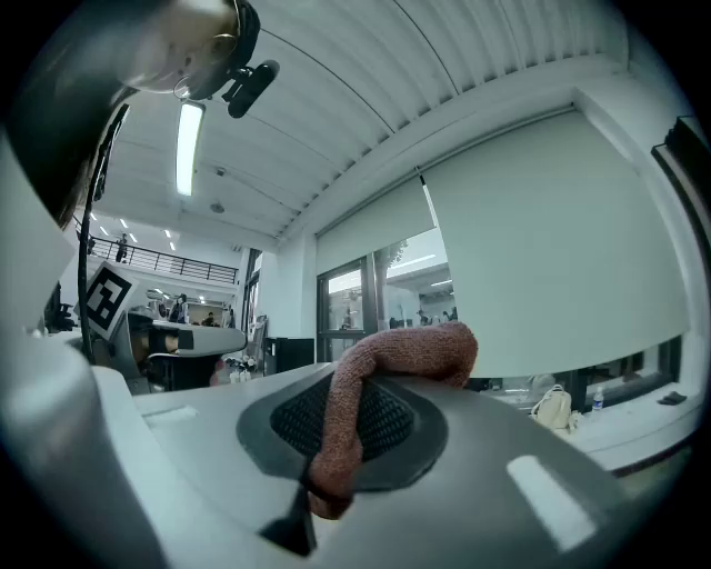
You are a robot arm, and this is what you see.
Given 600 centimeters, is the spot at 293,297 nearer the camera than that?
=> yes
